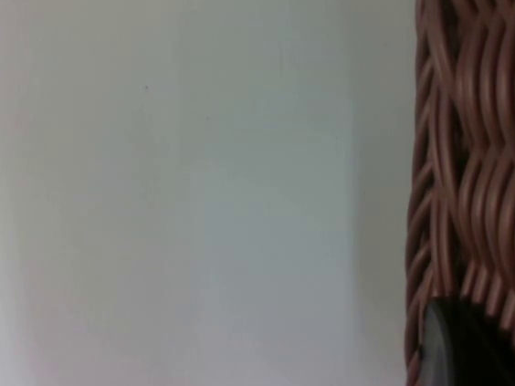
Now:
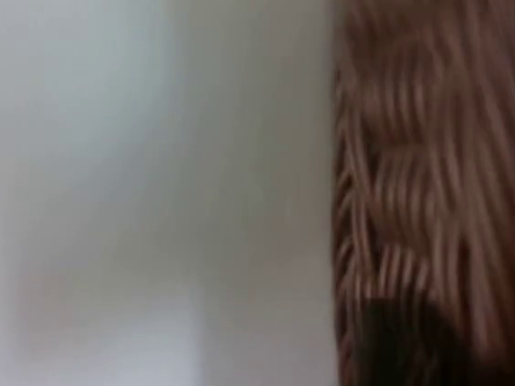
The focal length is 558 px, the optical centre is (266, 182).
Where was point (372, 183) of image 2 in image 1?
moved
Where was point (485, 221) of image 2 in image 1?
out of view
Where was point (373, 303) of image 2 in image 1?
moved
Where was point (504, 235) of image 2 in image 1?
out of view
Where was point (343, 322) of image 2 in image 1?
on the gripper
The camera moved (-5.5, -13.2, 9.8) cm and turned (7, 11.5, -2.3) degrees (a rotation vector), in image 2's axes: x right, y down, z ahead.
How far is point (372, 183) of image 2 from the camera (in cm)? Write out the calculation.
Match in image 1: it moved, so can't triangulate
Estimated depth ≈ 11.6 cm
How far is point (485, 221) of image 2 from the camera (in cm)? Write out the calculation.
Match in image 1: out of view, so can't triangulate
Estimated depth ≈ 9.0 cm
